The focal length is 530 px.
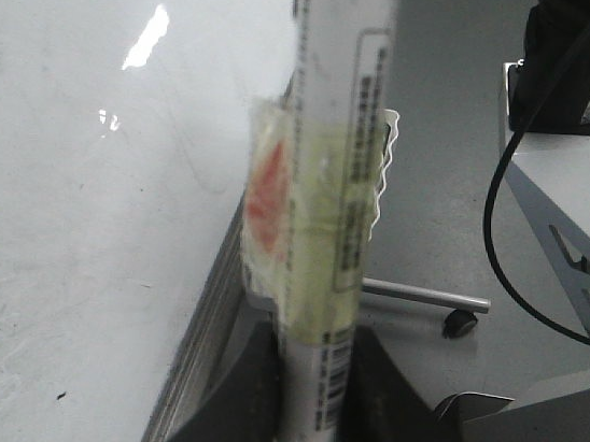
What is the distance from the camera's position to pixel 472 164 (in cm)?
131.5

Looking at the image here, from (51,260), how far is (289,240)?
15.4 centimetres

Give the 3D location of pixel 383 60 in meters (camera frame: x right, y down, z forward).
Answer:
(0.014, -0.025, 0.081)

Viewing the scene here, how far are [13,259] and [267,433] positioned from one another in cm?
16.5

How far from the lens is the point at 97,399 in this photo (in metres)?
0.213

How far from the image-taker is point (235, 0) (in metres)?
0.329

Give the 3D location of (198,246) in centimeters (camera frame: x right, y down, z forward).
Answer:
(-4.7, 1.3, 26.2)

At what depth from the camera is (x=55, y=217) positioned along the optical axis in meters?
0.222

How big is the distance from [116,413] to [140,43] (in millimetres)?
176

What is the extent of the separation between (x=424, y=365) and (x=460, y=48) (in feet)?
2.977

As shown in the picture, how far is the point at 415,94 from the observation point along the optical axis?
143.4 cm

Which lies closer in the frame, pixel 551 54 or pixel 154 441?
pixel 154 441

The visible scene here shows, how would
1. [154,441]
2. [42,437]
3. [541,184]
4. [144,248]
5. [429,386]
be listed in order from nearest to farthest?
[42,437] → [154,441] → [144,248] → [541,184] → [429,386]

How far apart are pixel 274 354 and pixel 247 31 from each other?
273mm

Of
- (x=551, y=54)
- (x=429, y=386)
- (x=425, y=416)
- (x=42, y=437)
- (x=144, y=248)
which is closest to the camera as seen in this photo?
(x=425, y=416)

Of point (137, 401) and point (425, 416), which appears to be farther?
point (137, 401)

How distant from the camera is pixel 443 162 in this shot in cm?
132.3

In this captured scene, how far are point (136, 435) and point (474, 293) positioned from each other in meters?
1.046

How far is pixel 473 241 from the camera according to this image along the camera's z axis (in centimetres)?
121.7

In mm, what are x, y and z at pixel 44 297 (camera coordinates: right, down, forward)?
(-96, 29, 211)

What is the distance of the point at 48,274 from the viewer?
8.44 inches

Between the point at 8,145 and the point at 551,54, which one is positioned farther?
the point at 551,54

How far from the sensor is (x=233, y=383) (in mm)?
87
